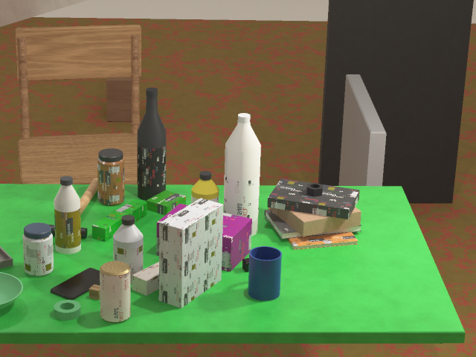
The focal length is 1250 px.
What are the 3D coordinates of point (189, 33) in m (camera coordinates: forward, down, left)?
(7.152, -0.828, 0.279)

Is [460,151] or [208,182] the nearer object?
[208,182]

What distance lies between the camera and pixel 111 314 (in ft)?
8.890

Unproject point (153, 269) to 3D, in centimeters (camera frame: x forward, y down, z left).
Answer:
(287.6, 21.0, 19.4)

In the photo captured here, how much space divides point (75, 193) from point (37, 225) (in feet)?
0.448

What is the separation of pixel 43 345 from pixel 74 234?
40.22 inches

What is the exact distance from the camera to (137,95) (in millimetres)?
4313

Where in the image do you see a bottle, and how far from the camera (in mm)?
(151, 150), 3269 mm

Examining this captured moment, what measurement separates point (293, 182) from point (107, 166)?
48.4 centimetres

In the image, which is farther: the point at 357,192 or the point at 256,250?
the point at 357,192

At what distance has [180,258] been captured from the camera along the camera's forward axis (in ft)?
9.004

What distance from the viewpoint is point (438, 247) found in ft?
15.304

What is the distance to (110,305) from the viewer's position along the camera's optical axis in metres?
2.701

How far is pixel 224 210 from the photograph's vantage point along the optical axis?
3.134 m

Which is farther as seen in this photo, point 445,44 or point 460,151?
point 460,151

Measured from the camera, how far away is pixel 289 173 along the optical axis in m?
5.280

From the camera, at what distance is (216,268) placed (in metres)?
2.886

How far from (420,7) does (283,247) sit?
190.2cm
